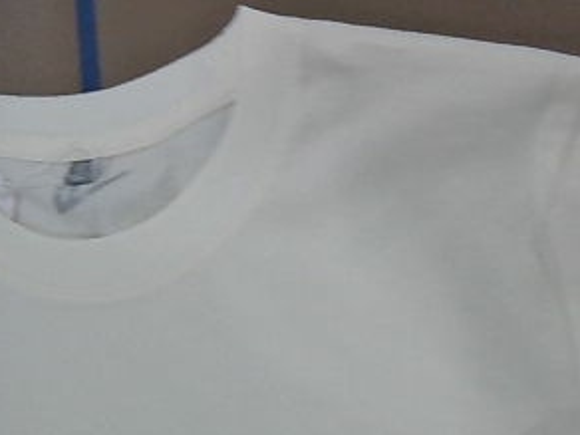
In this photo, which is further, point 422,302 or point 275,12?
point 275,12

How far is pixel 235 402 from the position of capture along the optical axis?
0.348 m

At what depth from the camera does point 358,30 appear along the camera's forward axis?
0.335 m

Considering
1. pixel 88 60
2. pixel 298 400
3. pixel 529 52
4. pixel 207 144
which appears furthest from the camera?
pixel 88 60

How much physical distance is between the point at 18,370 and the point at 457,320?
0.193 metres

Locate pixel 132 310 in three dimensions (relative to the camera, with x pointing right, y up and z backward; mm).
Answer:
(-63, -37, -371)

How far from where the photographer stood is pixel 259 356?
34.6cm

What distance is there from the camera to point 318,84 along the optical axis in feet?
1.121

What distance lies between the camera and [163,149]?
0.370 m

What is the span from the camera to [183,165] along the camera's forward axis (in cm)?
36.6

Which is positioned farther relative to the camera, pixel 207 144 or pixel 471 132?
pixel 207 144

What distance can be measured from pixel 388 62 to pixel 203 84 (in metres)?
0.078

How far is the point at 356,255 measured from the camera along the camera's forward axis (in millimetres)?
331

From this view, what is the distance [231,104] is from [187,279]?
71 millimetres

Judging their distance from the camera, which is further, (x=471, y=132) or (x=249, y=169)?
(x=249, y=169)

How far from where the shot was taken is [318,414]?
1.094ft

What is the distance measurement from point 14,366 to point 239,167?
0.135m

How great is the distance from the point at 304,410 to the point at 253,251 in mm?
62

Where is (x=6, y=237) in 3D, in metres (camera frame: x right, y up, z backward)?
(-0.123, -0.009, -0.402)

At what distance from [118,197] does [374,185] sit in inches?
4.41

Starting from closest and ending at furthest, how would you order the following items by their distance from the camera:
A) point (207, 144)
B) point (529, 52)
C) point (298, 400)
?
point (529, 52), point (298, 400), point (207, 144)

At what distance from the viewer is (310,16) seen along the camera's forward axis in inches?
13.59

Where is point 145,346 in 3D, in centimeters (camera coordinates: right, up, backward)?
(-5.7, -5.1, -36.7)
